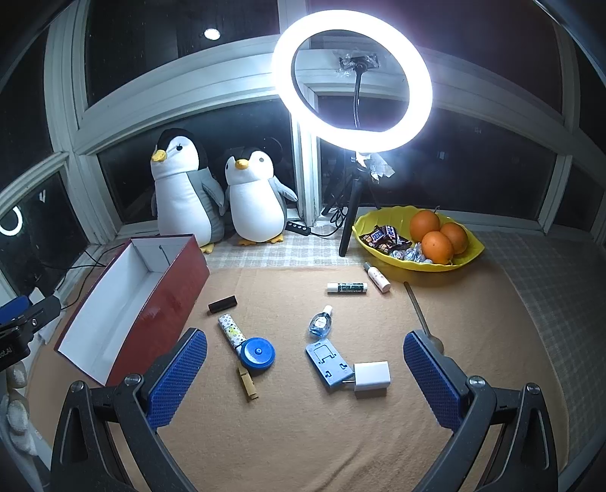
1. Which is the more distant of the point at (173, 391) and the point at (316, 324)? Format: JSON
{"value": "point at (316, 324)"}
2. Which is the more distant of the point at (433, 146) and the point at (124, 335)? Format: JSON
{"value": "point at (433, 146)"}
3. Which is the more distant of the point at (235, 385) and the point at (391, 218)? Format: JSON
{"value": "point at (391, 218)"}
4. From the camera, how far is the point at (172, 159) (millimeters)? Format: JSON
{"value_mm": 405}
